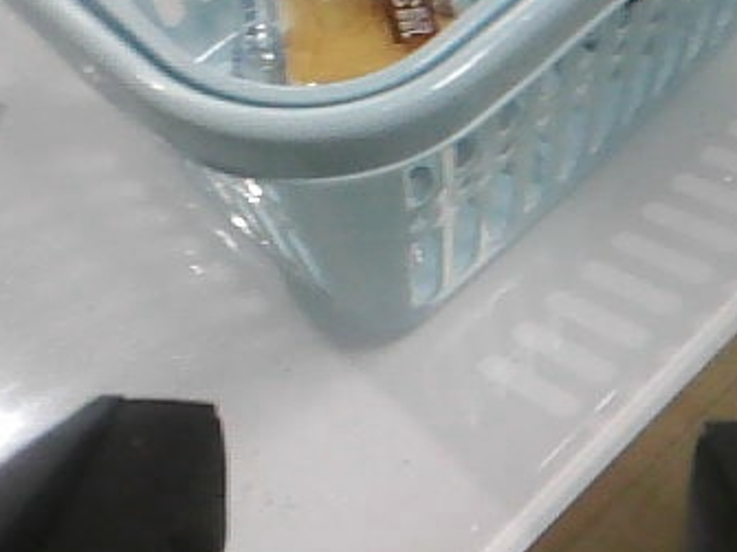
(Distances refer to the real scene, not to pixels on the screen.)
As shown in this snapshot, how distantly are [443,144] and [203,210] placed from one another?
217mm

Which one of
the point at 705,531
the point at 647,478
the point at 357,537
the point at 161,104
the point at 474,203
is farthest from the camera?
the point at 647,478

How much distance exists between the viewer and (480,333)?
1.365 feet

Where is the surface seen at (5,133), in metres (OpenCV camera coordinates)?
(-0.157, -0.063, 0.487)

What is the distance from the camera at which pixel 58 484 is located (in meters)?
0.097

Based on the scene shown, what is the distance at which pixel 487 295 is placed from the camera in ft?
1.388

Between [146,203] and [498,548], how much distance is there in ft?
0.666

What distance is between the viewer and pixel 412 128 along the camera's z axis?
244mm

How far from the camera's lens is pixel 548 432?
39.5 cm

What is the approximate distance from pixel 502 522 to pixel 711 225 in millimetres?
147

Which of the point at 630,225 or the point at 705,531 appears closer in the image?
the point at 705,531

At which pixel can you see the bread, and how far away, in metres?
(357,1), 0.428 metres

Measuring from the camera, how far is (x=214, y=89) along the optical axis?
0.810ft

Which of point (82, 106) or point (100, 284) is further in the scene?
point (82, 106)

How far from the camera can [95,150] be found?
0.476m

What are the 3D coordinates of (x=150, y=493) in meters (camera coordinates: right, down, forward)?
(-0.019, 0.019, 0.100)

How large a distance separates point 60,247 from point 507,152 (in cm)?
20.4

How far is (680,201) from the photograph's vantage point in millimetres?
433
